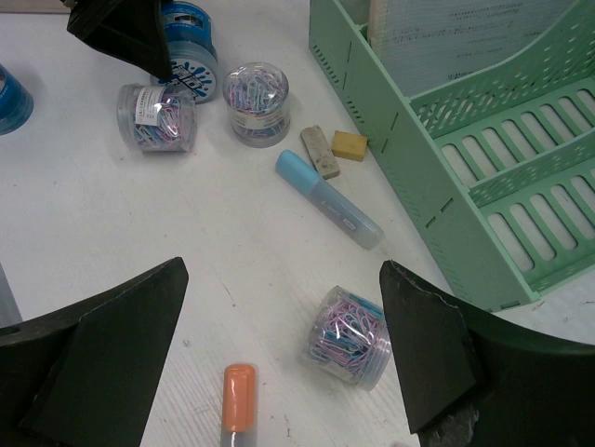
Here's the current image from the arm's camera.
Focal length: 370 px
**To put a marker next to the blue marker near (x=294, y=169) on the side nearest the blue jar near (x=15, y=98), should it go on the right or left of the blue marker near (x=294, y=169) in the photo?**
left

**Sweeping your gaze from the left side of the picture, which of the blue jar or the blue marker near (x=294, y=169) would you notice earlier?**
the blue jar

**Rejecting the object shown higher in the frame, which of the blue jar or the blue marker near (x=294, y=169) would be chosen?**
the blue marker

